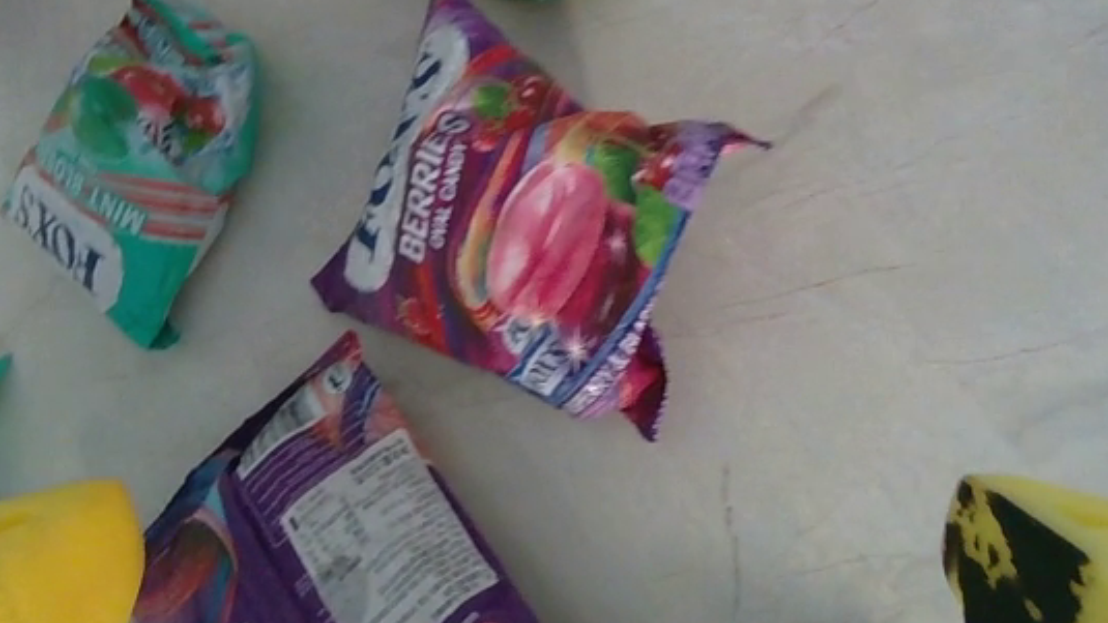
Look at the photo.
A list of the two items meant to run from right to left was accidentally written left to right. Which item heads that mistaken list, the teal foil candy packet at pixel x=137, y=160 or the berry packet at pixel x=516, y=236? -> the teal foil candy packet
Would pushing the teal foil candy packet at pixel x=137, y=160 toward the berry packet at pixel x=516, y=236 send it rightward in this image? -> yes
